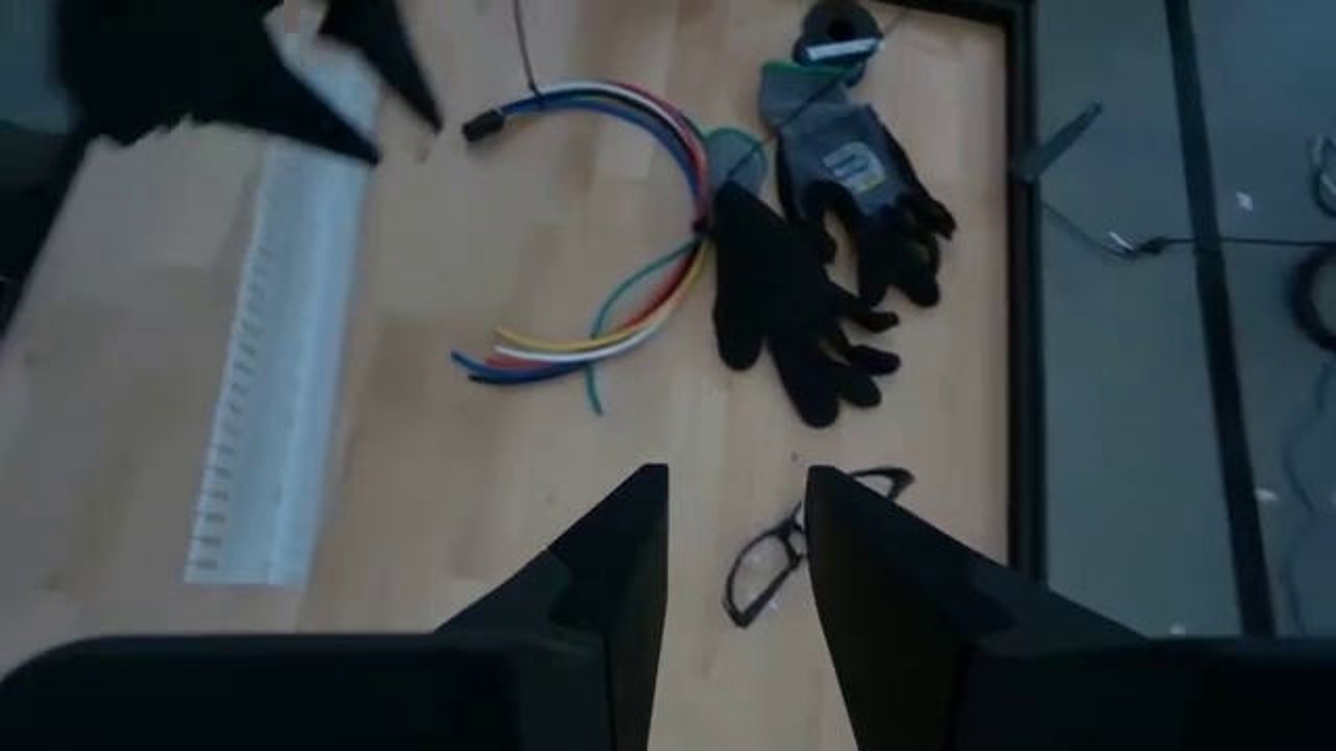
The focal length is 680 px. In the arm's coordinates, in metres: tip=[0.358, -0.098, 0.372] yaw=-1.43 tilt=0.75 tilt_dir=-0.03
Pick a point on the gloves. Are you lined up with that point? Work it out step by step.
Gloves: at (825, 251)
Spot straight below the gripper: (604, 606)
Offset right in the image ≈ 0.160 m
Offset up in the image ≈ 0.260 m
Image right, in the arm's axes = (cos(yaw), sin(yaw)) = (cos(-1.43), sin(-1.43)) = (0.140, -0.990)
Image up, in the arm's axes = (-sin(yaw), cos(yaw)) = (0.990, 0.140)
Move = offset right × image right + offset up × image up = 0.160 × (0.140, -0.990) + 0.260 × (0.990, 0.140) = (0.280, -0.122) m
Target = tip + move = (0.358, -0.098) + (0.280, -0.122) = (0.638, -0.220) m
Distance to move = √(0.280² + (-0.122)²) = 0.305 m
Lined up (within 0.02 m)? 0.305 ≥ 0.02, so no
